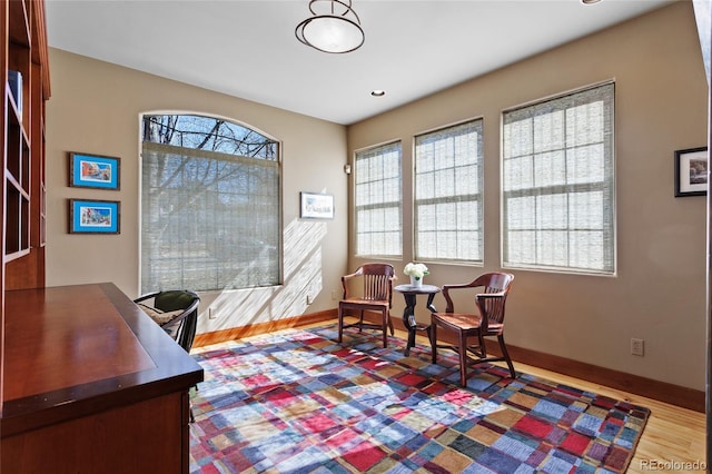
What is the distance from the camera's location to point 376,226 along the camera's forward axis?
198 inches

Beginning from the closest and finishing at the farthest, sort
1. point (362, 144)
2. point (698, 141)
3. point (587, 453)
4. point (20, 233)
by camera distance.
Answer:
1. point (20, 233)
2. point (587, 453)
3. point (698, 141)
4. point (362, 144)

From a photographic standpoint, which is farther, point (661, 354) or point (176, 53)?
point (176, 53)

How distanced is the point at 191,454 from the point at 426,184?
3.50 meters

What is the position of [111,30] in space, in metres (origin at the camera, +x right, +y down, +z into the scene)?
(-1.97, -1.66, 2.89)

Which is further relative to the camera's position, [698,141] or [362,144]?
[362,144]

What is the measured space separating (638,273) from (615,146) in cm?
101

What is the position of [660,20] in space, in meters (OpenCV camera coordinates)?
(2.23, -1.59, 2.64)

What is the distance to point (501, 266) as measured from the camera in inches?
141

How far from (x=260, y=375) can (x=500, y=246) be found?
2.57 m

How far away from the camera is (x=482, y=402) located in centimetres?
259

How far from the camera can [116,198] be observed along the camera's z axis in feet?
11.4

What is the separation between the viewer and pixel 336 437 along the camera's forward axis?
2.17 m

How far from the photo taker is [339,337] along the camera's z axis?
4.04 meters

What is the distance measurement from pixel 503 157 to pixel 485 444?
2.63 meters

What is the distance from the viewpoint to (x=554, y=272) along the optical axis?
3.21 metres

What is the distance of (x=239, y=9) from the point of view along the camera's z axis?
8.61 ft

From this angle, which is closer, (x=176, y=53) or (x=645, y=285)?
(x=645, y=285)

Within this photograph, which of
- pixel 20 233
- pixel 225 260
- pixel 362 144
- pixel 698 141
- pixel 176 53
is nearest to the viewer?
pixel 20 233

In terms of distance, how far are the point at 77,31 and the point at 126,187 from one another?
4.36ft

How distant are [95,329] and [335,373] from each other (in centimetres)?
209

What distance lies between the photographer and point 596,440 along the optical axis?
211 cm

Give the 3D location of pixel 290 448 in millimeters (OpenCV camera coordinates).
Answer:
(-373, 1214, 2059)
